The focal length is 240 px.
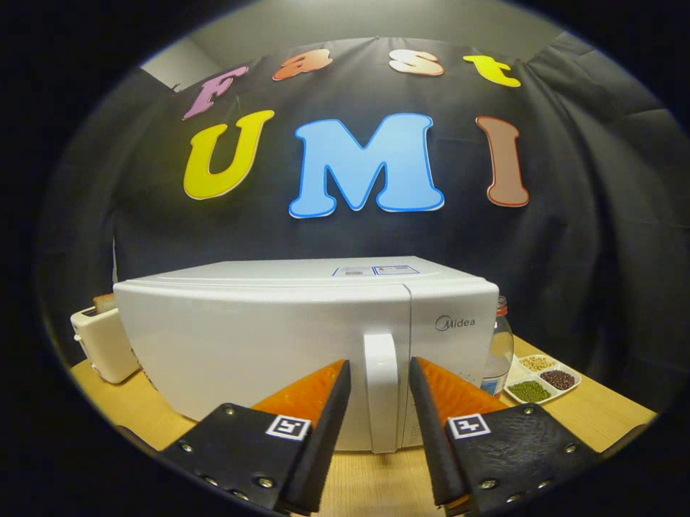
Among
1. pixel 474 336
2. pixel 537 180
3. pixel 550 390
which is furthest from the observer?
pixel 537 180

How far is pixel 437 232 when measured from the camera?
1.610 ft

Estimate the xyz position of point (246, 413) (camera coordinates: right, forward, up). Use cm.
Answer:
(-4.2, 6.6, -6.8)

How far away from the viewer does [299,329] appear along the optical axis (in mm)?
145

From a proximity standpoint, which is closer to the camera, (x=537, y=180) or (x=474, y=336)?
(x=474, y=336)

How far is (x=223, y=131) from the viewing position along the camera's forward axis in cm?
55.9

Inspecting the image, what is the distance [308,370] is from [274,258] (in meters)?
0.441

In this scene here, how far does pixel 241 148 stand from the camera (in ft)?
1.801

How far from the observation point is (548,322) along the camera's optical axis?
1.493ft

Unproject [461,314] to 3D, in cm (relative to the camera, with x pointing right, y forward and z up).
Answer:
(7.7, 14.1, -4.3)

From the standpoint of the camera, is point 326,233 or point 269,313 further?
point 326,233

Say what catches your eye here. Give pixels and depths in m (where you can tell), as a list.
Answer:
- bottle (502, 345): 0.187 m
- wooden table (584, 413)
- toaster (99, 345)
- shut microwave (260, 337): 0.147 m

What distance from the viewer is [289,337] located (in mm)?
145

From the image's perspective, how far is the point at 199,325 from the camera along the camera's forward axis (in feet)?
0.500

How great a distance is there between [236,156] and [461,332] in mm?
684

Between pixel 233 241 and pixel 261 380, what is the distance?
0.496m

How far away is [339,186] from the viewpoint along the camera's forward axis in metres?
0.514

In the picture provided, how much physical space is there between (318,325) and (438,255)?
1.379 feet
